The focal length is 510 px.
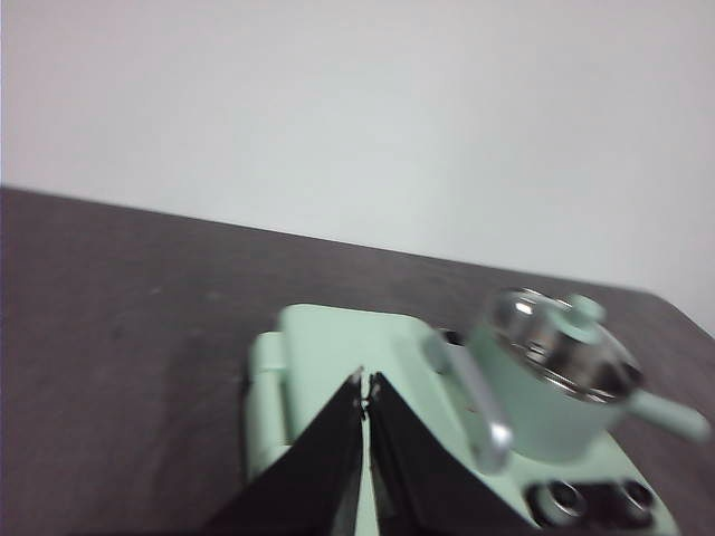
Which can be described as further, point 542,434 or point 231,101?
point 231,101

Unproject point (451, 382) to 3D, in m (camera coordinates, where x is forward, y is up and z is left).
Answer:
(0.450, -0.101, -0.076)

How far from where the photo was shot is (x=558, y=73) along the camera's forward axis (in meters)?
0.782

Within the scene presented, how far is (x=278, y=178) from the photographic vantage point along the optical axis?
756 mm

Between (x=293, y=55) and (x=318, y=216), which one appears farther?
(x=318, y=216)

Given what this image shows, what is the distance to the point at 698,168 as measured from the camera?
3.160 feet

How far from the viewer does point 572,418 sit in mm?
430

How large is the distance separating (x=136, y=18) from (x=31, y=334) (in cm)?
38.0

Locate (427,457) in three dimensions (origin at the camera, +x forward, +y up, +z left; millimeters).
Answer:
(82, -30, -10)

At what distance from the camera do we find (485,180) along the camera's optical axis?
2.811ft

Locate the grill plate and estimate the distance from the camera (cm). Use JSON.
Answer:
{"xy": [336, 356], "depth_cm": 44.6}

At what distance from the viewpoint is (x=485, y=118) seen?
2.603 ft

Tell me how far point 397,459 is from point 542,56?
0.804m

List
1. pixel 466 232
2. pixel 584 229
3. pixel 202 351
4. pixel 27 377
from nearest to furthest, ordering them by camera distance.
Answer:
pixel 27 377 < pixel 202 351 < pixel 466 232 < pixel 584 229

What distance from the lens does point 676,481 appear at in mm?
582

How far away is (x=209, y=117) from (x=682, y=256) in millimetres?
986

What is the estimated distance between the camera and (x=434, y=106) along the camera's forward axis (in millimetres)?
759

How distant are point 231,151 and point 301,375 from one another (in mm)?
417
